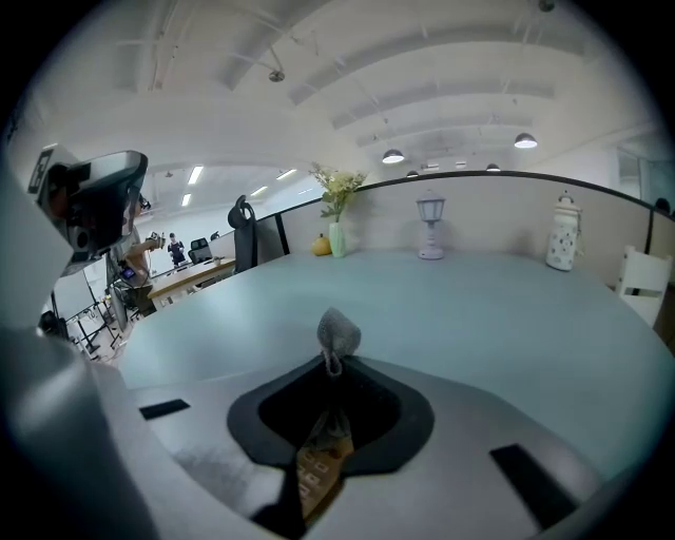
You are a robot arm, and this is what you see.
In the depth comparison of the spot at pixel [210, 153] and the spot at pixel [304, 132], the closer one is the spot at pixel [210, 153].
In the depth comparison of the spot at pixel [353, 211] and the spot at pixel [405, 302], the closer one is the spot at pixel [405, 302].
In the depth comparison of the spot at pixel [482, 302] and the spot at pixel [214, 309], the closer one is the spot at pixel [482, 302].
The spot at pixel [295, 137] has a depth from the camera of 2593 mm.
